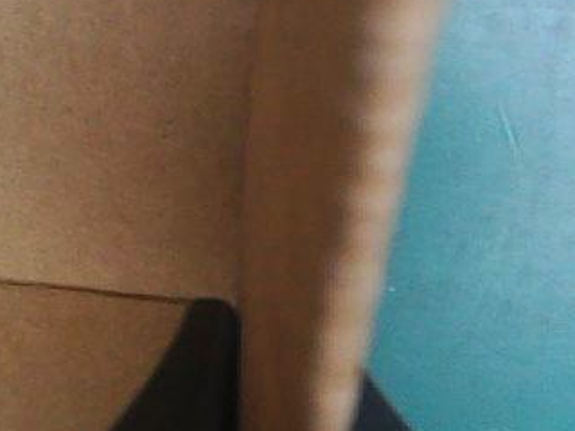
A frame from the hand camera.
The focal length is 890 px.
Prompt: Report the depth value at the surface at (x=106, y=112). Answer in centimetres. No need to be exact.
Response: 17 cm, roughly.

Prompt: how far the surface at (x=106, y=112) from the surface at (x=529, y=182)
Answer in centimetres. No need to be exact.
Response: Approximately 8 cm.

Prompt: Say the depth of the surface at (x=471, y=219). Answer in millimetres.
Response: 181 mm from the camera.

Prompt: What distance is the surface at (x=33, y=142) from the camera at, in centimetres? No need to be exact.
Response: 18 cm.

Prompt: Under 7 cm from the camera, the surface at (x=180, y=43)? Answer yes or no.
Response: No

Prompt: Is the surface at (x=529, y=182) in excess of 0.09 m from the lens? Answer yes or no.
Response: Yes

